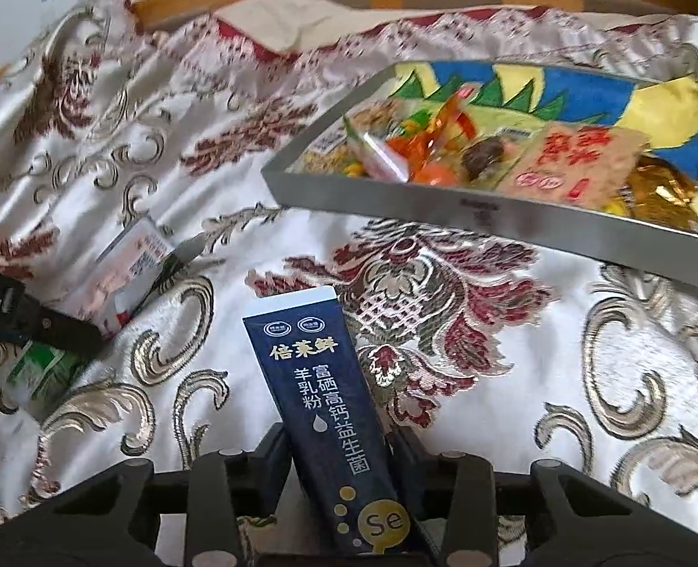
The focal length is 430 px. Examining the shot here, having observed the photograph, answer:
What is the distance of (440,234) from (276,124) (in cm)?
28.4

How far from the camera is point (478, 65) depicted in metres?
0.42

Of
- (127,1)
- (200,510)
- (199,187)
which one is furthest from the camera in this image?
(127,1)

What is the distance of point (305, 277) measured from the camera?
0.26 meters

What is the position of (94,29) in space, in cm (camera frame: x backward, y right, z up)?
(-50.0, -38.3, 40.5)

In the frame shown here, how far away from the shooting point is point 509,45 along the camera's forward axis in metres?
0.44

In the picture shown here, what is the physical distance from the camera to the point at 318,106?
0.46 m

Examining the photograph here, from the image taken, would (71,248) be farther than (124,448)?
Yes

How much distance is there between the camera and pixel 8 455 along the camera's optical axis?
18.3 cm

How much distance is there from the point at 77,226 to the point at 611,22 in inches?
25.87

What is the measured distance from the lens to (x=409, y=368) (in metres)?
0.21

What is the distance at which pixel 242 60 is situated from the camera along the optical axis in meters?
0.49

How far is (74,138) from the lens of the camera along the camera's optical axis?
0.47 meters

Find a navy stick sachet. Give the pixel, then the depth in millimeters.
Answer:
(324, 408), 124 millimeters

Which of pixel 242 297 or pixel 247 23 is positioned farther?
pixel 247 23

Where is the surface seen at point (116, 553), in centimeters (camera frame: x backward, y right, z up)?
(-4.8, -3.5, -3.9)

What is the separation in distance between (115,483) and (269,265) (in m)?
0.20

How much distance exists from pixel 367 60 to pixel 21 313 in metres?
0.49
